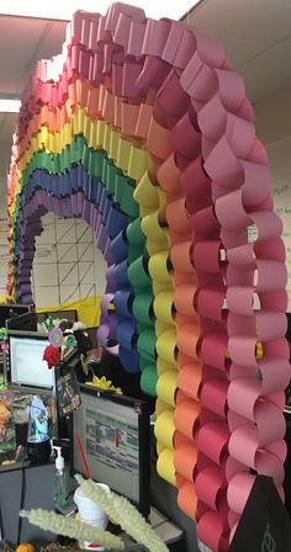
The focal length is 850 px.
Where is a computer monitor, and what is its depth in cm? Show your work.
Position in the image: (114, 442)
Edges: (90, 386), (146, 516)
Size in the image = √((146 - 90)² + (516 - 386)²) = 142 px
Physical size ≈ 46.0 cm
Depth = focal length × physical size / size in the image = 850 × 46.0 / 142 = 275.4 cm
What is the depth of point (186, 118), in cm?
236.6
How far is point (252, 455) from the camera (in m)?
2.198
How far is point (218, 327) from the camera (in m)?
2.407
